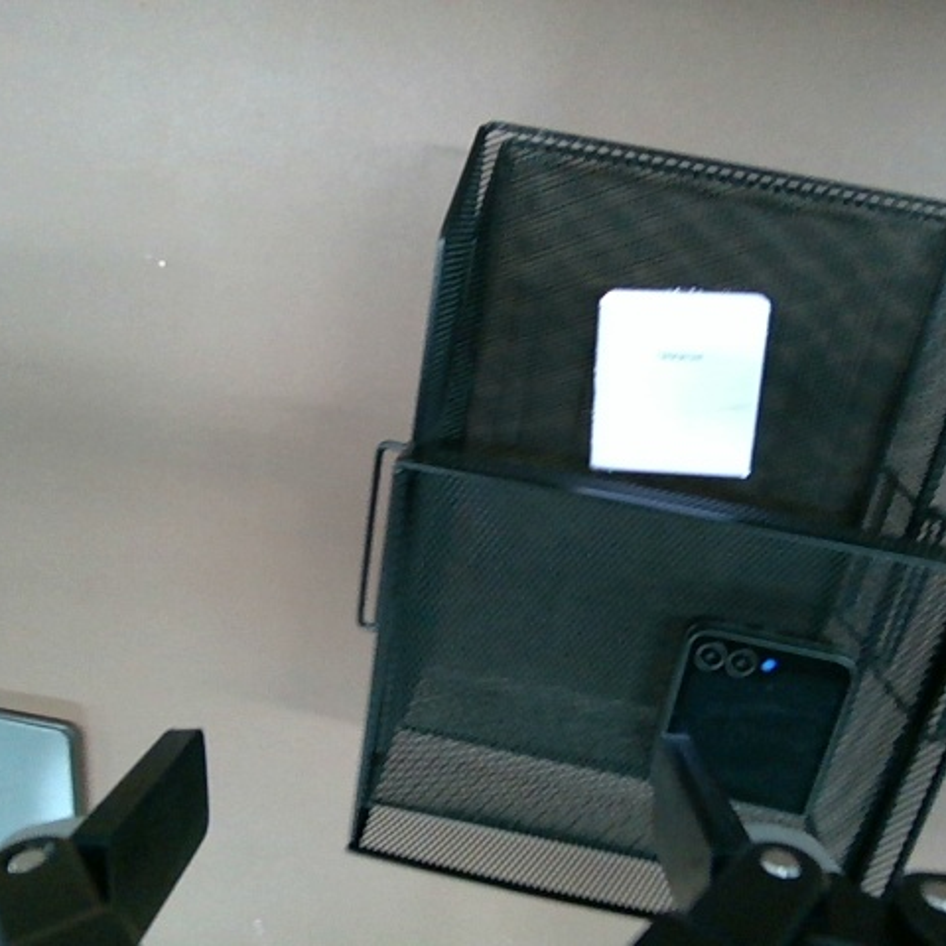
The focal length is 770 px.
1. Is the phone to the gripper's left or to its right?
Right.
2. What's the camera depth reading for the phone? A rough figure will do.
33 centimeters.
